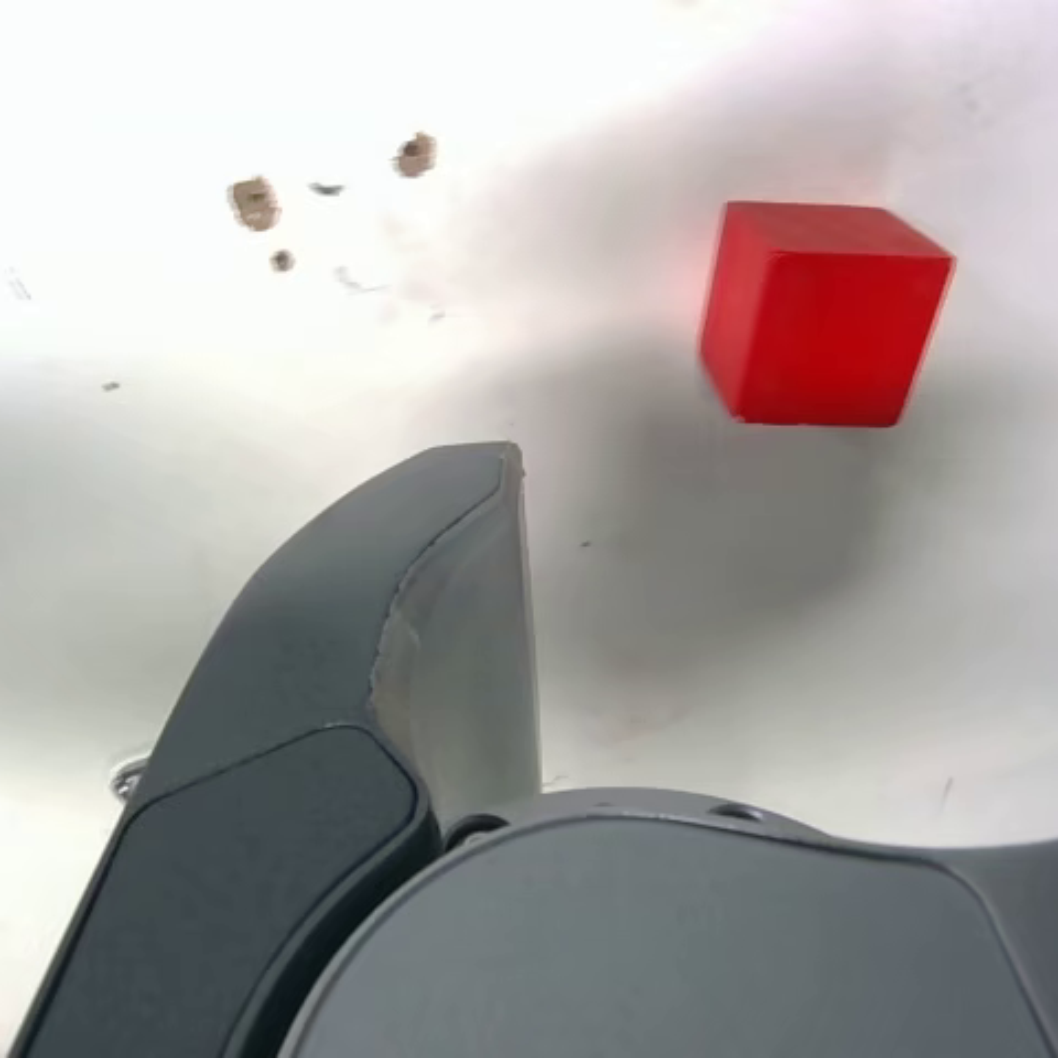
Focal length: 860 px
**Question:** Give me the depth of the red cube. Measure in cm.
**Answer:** 17.8 cm.

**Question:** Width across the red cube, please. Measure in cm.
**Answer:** 5.1 cm.

